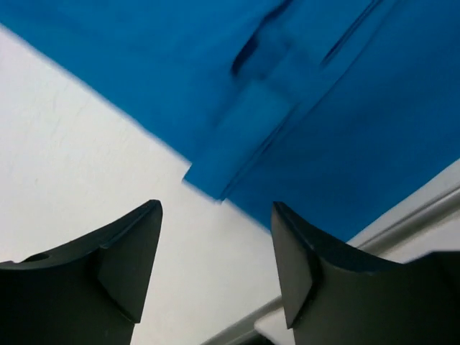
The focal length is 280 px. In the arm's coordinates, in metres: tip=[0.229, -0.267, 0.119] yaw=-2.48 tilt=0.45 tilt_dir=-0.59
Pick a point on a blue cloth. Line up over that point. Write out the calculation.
Blue cloth: pixel (334, 121)
Spot straight below the gripper: (237, 141)
Error right in the image ≈ 0.076 m
Error up in the image ≈ 0.022 m
Image right, in the arm's axes = (cos(yaw), sin(yaw)) = (cos(-2.48), sin(-2.48)) = (-0.789, -0.614)
Image up, in the arm's axes = (-sin(yaw), cos(yaw)) = (0.614, -0.789)
Move = error right · image right + error up · image up = 0.076 · (-0.789, -0.614) + 0.022 · (0.614, -0.789) = (-0.046, -0.064) m
Target = tip + move = (0.229, -0.267) + (-0.046, -0.064) = (0.183, -0.331) m
Length of the move = √((-0.046)² + (-0.064)²) = 0.079 m
Lined up before the move (within 0.02 m)? 0.079 ≥ 0.02, so no
